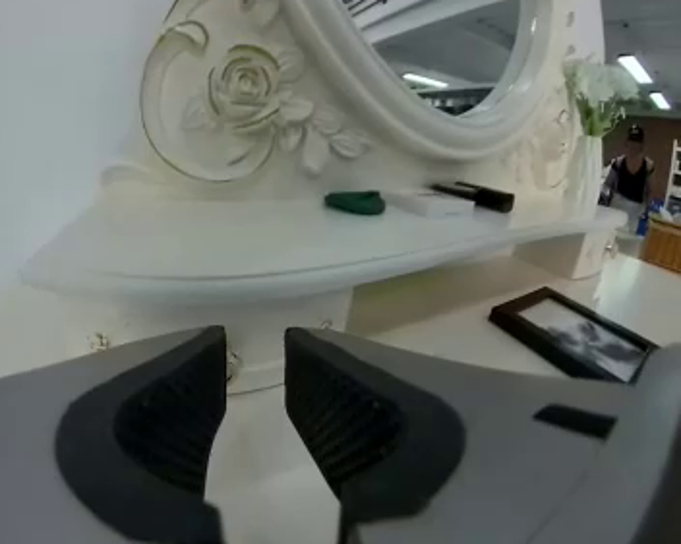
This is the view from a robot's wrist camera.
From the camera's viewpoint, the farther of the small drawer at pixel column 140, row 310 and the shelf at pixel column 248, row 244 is the shelf.
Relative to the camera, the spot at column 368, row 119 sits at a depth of 0.256m.
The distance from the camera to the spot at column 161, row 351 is 0.087m.
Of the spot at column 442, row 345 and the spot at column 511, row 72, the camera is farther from the spot at column 511, row 72.
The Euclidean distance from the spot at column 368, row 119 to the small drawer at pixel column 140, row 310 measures 0.246m.
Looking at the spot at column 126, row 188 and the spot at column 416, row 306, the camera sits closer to the spot at column 126, row 188.
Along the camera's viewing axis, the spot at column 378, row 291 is 0.325m out.
